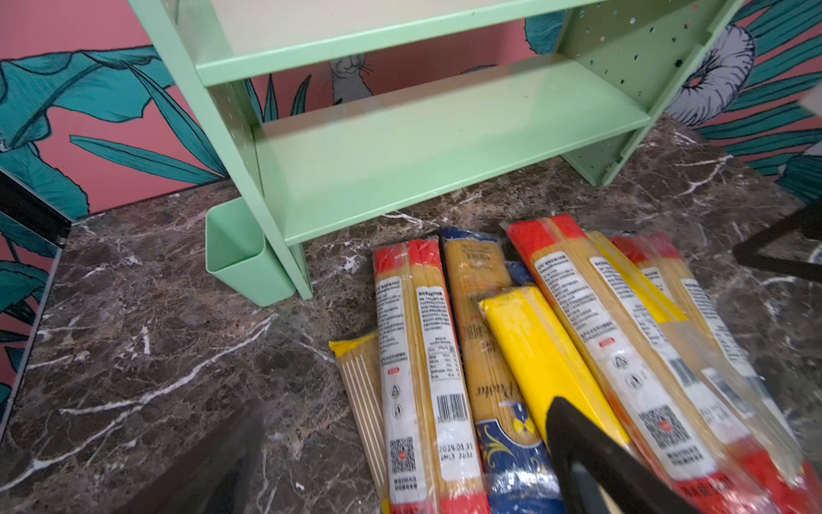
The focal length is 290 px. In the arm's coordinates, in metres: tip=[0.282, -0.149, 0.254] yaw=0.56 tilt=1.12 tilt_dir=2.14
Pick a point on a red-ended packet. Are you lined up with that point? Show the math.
Red-ended packet: at (435, 472)
Where the gripper would land if lowered vertically: (403, 458)
Gap right in the image ≈ 0.026 m
Gap up in the image ≈ -0.009 m
Image right, in the arm's axes = (cos(yaw), sin(yaw)) = (cos(0.56), sin(0.56)) = (0.847, 0.531)
Image up, in the arm's axes = (-sin(yaw), cos(yaw)) = (-0.531, 0.847)
Move = gap right * image right + gap up * image up = 0.026 * (0.847, 0.531) + (-0.009) * (-0.531, 0.847) = (0.027, 0.006) m
Goal = tip + move = (0.282, -0.149) + (0.027, 0.006) = (0.309, -0.143) m
Length of the move = sqrt(0.027^2 + 0.006^2) = 0.028 m
Lined up (within 0.02 m)? 0.028 >= 0.02, so no
